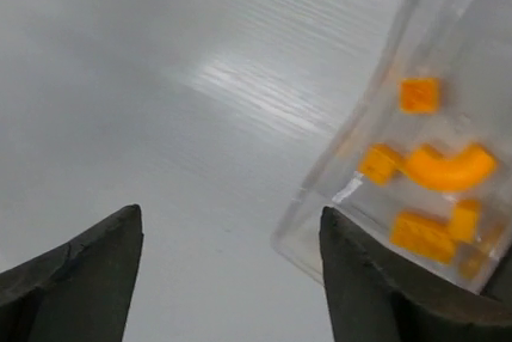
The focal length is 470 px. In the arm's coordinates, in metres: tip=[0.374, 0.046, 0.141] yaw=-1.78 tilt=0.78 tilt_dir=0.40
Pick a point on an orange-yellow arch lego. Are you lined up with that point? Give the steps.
Orange-yellow arch lego: pixel (439, 172)
Going straight down, the gripper lands at: (351, 141)
Error right in the image ≈ 0.047 m
Error up in the image ≈ -0.008 m
Image right, in the arm's axes = (cos(yaw), sin(yaw)) = (cos(-1.78), sin(-1.78)) = (-0.208, -0.978)
Image up, in the arm's axes = (-sin(yaw), cos(yaw)) = (0.978, -0.208)
Move = error right × image right + error up × image up = 0.047 × (-0.208, -0.978) + (-0.008) × (0.978, -0.208) = (-0.018, -0.044) m
Goal = tip + move = (0.374, 0.046) + (-0.018, -0.044) = (0.356, 0.002) m
Distance to move = √((-0.018)² + (-0.044)²) = 0.048 m
Lined up (within 0.02 m)? 0.048 ≥ 0.02, so no
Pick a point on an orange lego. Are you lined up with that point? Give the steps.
Orange lego: pixel (420, 92)
Going straight down, the gripper lands at: (351, 141)
Error right in the image ≈ 0.036 m
Error up in the image ≈ 0.030 m
Image right, in the arm's axes = (cos(yaw), sin(yaw)) = (cos(-1.78), sin(-1.78)) = (-0.208, -0.978)
Image up, in the arm's axes = (-sin(yaw), cos(yaw)) = (0.978, -0.208)
Move = error right × image right + error up × image up = 0.036 × (-0.208, -0.978) + 0.030 × (0.978, -0.208) = (0.022, -0.041) m
Goal = tip + move = (0.374, 0.046) + (0.022, -0.041) = (0.396, 0.005) m
Distance to move = √(0.022² + (-0.041)²) = 0.047 m
Lined up (within 0.02 m)? 0.047 ≥ 0.02, so no
